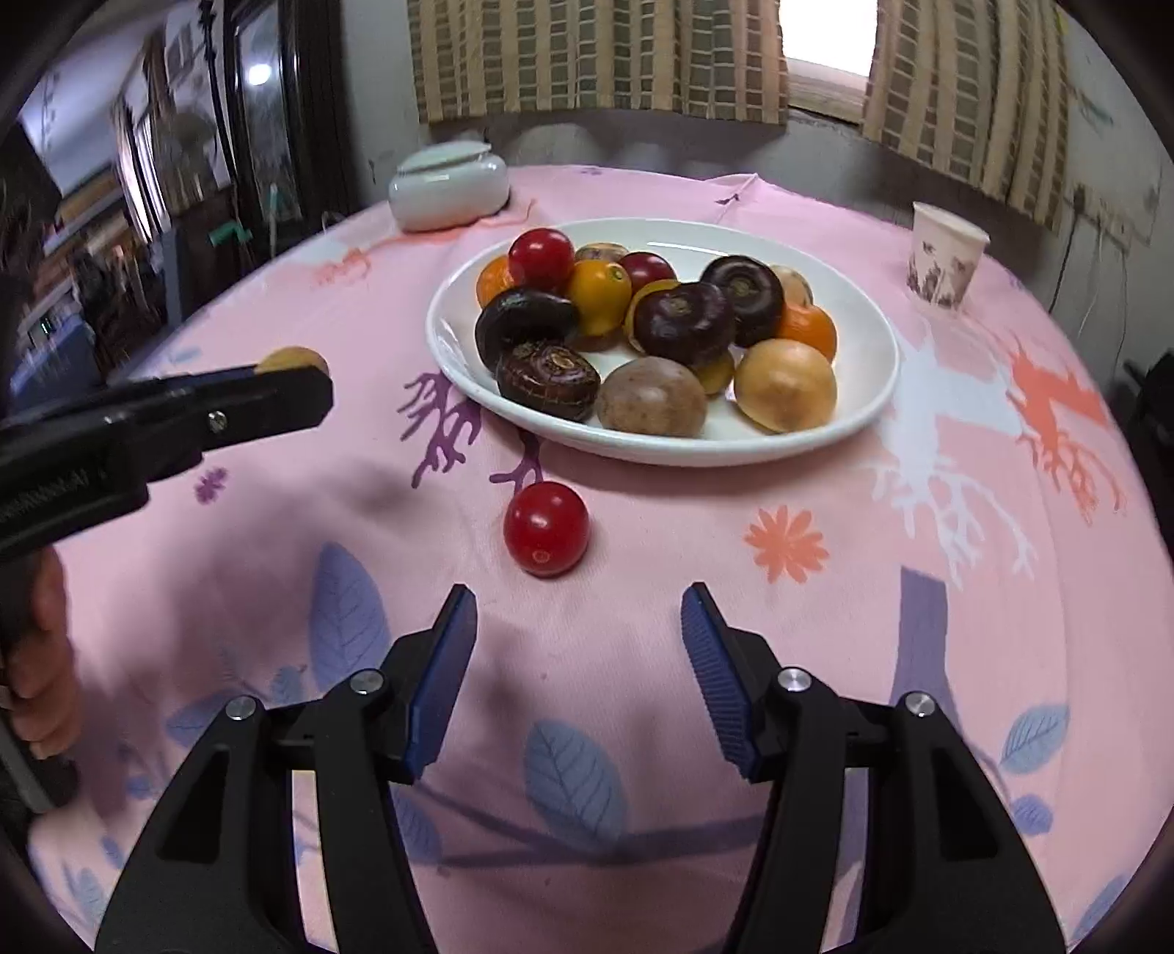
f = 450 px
If a robot asked for the item further left, in the camera's view, chose wrongly, which did it take, the red tomato at <548, 525> or the tan fruit at <784, 385>? Return JSON. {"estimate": "the tan fruit"}
Would sliding the red tomato at <548, 525> a little rightward in the image bring it nearer to the tan fruit at <784, 385>? Return JSON. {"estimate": "yes"}
Would the part of the white plate at <866, 362> survive a crop that discards the right half of the image? Return JSON. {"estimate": "no"}
If the goal is to get the white plate at <866, 362> nearer the photo's vertical midline, should I tap its left or right side? Return JSON. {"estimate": "right"}
